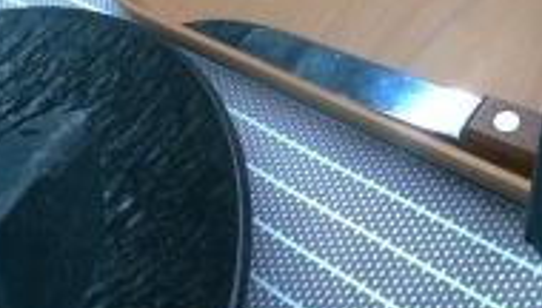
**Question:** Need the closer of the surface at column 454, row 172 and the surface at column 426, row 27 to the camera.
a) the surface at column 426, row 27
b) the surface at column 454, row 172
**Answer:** b) the surface at column 454, row 172

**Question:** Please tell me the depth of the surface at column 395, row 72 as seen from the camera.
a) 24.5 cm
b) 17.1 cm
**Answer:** b) 17.1 cm

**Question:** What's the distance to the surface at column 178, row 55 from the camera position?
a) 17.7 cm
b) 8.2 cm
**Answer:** a) 17.7 cm

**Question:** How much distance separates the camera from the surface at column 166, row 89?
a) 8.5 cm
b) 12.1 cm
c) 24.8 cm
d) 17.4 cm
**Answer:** d) 17.4 cm

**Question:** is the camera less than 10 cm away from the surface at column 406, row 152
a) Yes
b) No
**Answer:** b) No

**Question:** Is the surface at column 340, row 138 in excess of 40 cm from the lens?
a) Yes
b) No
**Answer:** b) No

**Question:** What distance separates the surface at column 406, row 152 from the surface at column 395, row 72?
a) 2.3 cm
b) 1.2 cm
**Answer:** a) 2.3 cm

